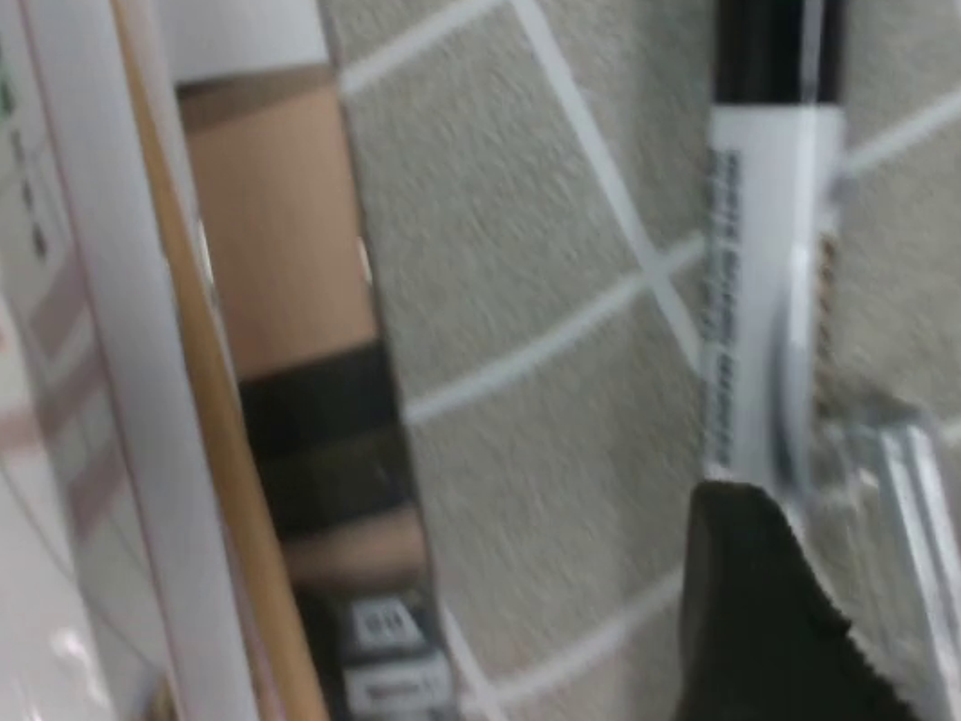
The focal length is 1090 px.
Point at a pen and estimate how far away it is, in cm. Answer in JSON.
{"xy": [777, 116], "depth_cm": 12.5}
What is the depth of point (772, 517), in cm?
10.2
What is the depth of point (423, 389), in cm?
14.1
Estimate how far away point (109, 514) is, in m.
0.12
